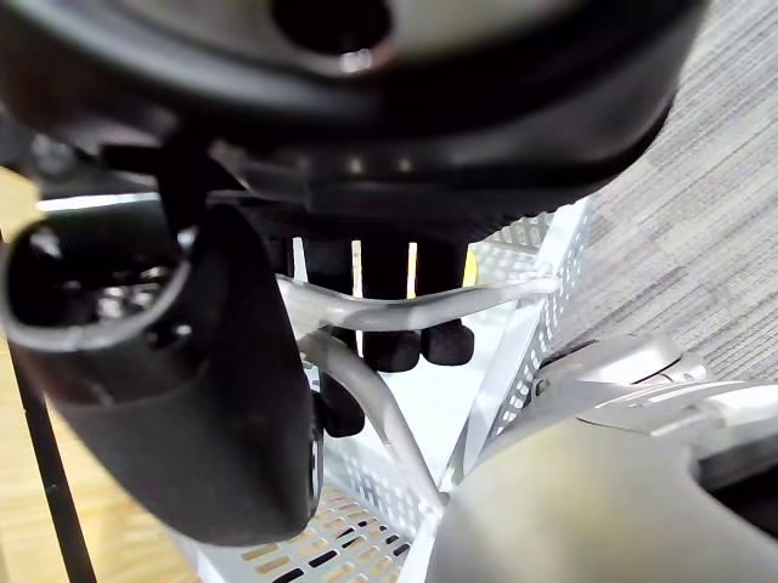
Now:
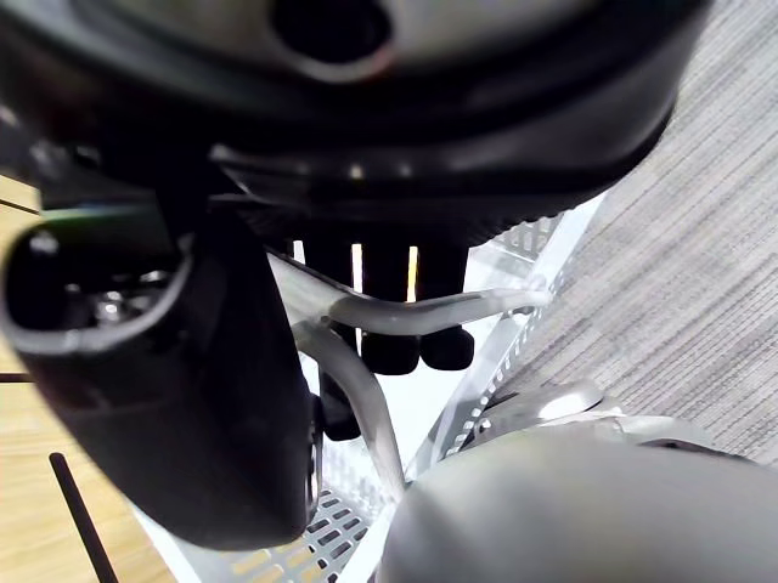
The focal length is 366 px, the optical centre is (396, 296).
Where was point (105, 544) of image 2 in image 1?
hidden
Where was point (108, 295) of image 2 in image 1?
moved
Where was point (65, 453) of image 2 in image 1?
hidden
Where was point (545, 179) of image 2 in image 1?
on the gripper
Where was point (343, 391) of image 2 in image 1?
on the gripper
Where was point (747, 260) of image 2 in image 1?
out of view
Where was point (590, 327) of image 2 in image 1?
[679, 282]
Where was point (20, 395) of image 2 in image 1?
hidden
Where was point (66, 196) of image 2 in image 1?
on the gripper
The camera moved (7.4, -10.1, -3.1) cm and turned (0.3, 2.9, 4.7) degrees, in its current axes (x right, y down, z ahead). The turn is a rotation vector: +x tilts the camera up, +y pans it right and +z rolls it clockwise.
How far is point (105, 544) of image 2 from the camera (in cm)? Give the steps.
Same point in image 1: hidden, so can't triangulate
Estimated depth ≈ 37.8 cm
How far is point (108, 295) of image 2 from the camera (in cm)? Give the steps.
Same point in image 1: it moved, so can't triangulate
Estimated depth ≈ 4.8 cm
